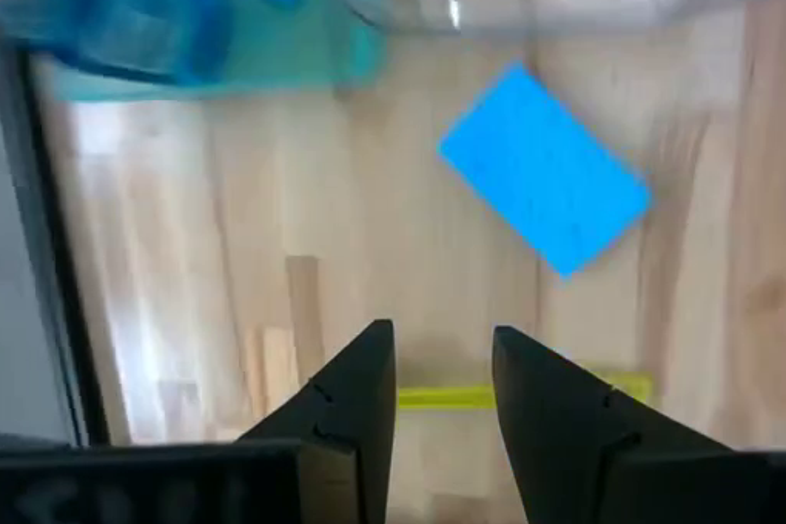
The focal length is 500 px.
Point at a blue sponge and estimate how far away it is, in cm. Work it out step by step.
Pixel: (546, 168)
Endpoints: (475, 103), (614, 241)
Span in pixels = √((614 − 475)² + (241 − 103)²) = 196 px
True span ≈ 10.6 cm
Depth = focal length × true span / span in pixels = 500 × 10.6 / 196 = 27.0 cm
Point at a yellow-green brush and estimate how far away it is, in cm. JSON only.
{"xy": [449, 398], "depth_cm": 31.3}
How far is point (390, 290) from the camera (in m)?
0.325
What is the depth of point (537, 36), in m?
0.271
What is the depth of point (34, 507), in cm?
3.6
